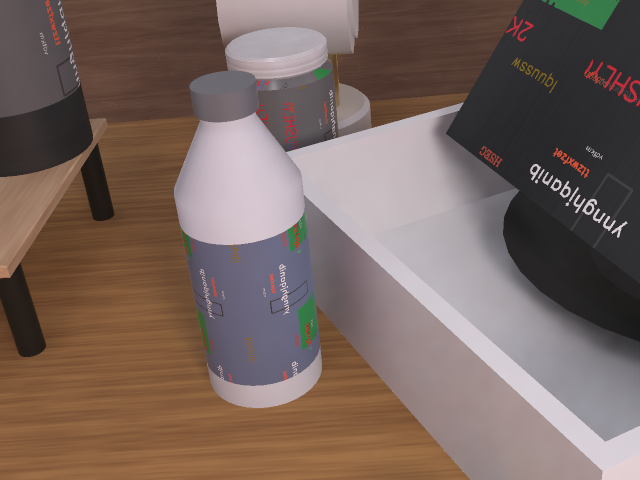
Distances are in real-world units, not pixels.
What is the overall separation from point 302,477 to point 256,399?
0.056 m

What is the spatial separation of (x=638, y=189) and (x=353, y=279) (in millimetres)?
149

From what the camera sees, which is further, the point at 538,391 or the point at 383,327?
the point at 383,327

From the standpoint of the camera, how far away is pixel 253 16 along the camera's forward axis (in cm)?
62.9

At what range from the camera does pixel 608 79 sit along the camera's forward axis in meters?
0.451

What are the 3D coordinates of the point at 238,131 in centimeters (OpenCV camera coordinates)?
(-3.7, -4.9, 38.7)

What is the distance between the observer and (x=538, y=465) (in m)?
0.330

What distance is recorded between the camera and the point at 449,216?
593mm

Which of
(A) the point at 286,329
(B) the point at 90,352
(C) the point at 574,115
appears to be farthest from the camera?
(B) the point at 90,352

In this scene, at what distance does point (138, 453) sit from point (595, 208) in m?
0.261

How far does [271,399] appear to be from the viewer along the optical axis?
44.4 cm

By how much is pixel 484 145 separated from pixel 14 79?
0.939 feet

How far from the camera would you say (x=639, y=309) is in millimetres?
471

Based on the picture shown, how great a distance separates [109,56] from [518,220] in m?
0.639

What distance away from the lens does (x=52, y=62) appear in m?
0.537

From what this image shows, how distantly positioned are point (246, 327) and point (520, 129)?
197mm

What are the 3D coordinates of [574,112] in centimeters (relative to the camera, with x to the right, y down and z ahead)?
(13.7, -6.9, 46.4)

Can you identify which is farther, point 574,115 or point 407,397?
point 574,115

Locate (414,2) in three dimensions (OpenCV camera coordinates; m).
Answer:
(0.109, -0.273, 0.991)

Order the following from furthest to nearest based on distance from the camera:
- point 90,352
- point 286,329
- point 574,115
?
point 90,352 > point 574,115 > point 286,329

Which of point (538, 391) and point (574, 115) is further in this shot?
point (574, 115)

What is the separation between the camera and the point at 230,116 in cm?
38.1

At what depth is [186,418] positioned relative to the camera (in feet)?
1.457
